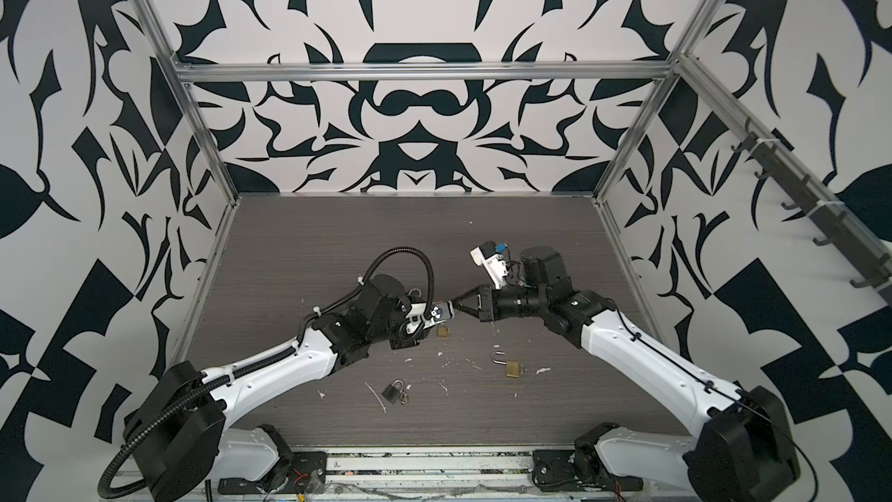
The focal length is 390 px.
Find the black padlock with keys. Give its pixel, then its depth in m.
(395, 392), 0.850 m
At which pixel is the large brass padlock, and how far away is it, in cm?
(512, 368), 88.2 cm
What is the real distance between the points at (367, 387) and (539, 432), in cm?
37.6
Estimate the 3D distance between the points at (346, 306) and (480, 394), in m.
0.41
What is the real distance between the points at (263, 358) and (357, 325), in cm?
16.9
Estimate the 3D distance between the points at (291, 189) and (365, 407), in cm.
74.0
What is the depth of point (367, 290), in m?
0.62
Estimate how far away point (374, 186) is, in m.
1.27
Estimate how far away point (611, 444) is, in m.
0.62
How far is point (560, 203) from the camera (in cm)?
125.7
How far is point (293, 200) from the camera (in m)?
1.26
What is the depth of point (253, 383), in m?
0.47
